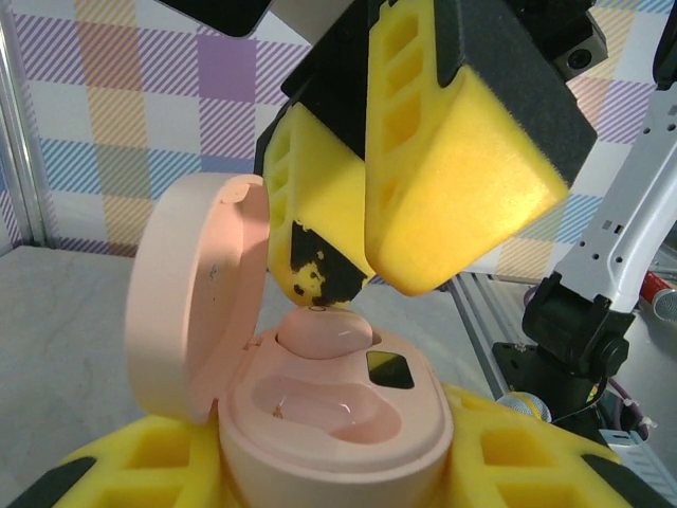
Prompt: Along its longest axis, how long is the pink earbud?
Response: I'd put the pink earbud at 0.8 inches.

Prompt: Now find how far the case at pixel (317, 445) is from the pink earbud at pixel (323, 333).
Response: Straight line: 1.2 inches.

